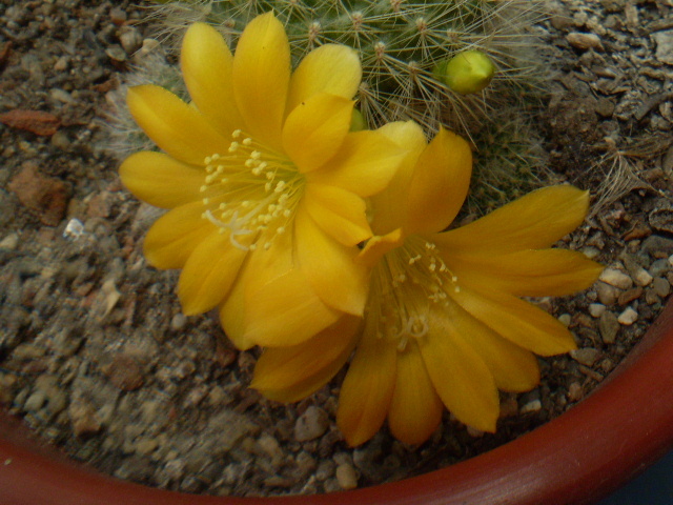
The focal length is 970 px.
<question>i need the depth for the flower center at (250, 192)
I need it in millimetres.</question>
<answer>Close to 136 mm.</answer>
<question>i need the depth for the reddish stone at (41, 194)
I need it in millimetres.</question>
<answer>Close to 160 mm.</answer>
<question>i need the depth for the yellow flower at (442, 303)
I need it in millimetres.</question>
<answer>Close to 130 mm.</answer>
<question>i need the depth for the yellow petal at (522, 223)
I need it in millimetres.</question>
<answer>Close to 121 mm.</answer>
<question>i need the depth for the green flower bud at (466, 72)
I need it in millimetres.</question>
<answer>Close to 131 mm.</answer>
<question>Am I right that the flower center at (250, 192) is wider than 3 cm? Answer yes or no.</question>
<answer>no</answer>
